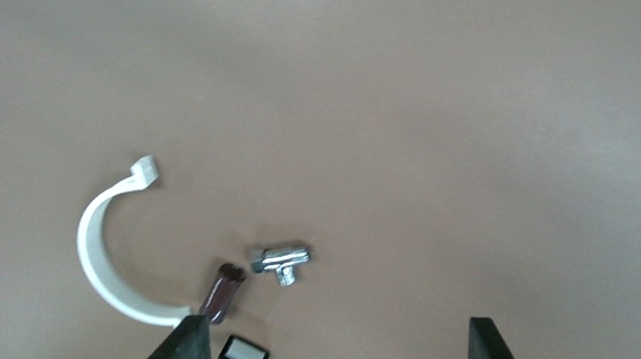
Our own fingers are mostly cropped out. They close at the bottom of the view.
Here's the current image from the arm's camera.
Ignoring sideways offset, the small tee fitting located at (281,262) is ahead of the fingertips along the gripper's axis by 0.28 metres.
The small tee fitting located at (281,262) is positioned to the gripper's left.
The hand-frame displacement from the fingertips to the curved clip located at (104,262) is 0.27 metres to the left, 0.06 metres down and 0.30 metres forward.
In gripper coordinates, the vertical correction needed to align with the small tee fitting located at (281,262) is 0.05 metres down.
